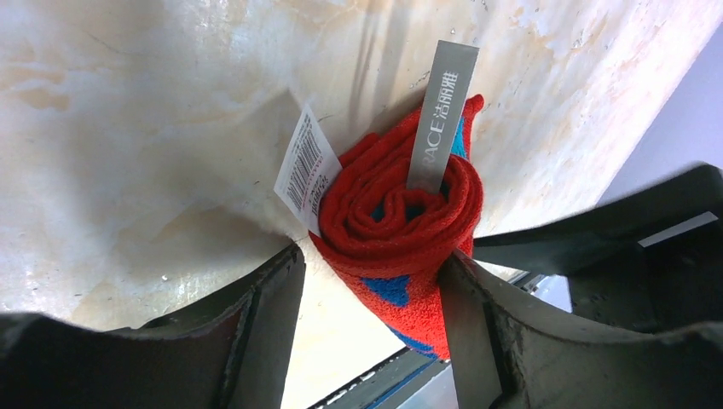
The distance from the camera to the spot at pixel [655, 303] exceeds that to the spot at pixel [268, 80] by 7.5 cm.
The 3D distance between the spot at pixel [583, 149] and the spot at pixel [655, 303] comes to 23.4 cm.
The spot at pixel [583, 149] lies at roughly 37.2 cm from the camera.
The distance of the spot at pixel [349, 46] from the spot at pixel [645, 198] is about 16.2 cm.
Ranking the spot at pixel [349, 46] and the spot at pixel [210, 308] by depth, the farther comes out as the spot at pixel [349, 46].
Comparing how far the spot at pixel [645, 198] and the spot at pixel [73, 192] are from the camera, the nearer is the spot at pixel [73, 192].
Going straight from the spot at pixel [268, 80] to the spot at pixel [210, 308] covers 6.2 cm.
